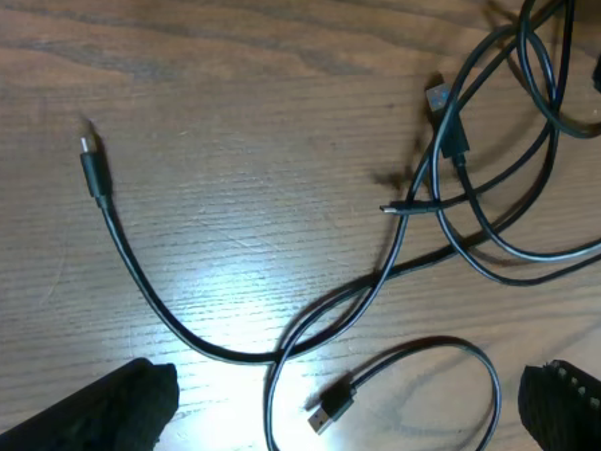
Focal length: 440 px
Q: Please compute the straight-line distance between the point at [455, 90] and the point at [387, 137].
1: 8 centimeters 2: 14 centimeters 3: 5 centimeters
A: 3
Q: Where along the depth axis is the point at [301, 224], counting from the camera?
1: 24 centimeters 2: 160 centimeters 3: 86 centimeters 4: 46 centimeters
A: 1
Q: So how far is the point at [404, 132] from the point at [323, 360]?
1: 7 centimeters 2: 15 centimeters
A: 2
Q: What's the z-distance of the point at [387, 137] from the camera?
1: 91 centimeters 2: 47 centimeters 3: 12 centimeters 4: 24 centimeters
A: 4
Q: How far off is the point at [505, 197] from whoever took this picture?
1: 27 centimeters 2: 54 centimeters 3: 6 centimeters 4: 13 centimeters
A: 1
Q: What's the depth to the point at [373, 223]?
1: 25 centimeters 2: 36 centimeters
A: 1
Q: Need depth of the point at [323, 360] from the camera.
1: 17 centimeters 2: 27 centimeters 3: 42 centimeters
A: 2
